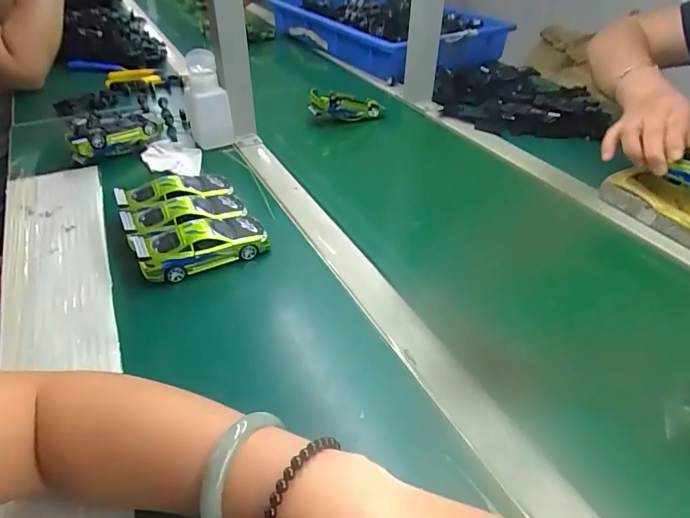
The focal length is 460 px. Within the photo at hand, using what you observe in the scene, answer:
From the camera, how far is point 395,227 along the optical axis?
3.269 ft

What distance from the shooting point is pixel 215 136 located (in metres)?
0.704

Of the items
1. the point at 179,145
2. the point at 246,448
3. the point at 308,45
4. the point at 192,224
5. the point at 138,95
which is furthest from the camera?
the point at 308,45

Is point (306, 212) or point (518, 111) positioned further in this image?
point (518, 111)

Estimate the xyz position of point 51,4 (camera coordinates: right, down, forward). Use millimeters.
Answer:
(-570, -495, 887)

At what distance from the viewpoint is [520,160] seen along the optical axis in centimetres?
68.2

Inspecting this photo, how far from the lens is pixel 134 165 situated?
2.182 ft

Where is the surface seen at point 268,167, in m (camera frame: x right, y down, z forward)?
(-0.109, -0.131, 0.656)

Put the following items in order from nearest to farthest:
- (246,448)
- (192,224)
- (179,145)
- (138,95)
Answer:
(246,448) → (192,224) → (179,145) → (138,95)

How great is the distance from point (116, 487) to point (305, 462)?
125 millimetres

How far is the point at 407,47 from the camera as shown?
0.826 m

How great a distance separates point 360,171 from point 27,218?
0.545 m

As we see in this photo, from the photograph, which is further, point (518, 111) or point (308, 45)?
point (308, 45)

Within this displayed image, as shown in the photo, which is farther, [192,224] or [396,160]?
[396,160]

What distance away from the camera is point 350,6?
0.991m

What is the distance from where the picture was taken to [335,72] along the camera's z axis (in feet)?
3.305

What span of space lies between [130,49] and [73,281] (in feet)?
2.510

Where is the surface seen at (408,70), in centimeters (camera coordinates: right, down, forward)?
(11.6, -34.7, 83.9)

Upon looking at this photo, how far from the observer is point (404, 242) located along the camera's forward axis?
1.023 metres

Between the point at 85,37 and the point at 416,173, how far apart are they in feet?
2.657

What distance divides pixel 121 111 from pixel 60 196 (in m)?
0.276

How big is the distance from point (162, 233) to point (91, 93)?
54.5cm

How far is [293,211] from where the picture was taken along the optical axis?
58.8 centimetres
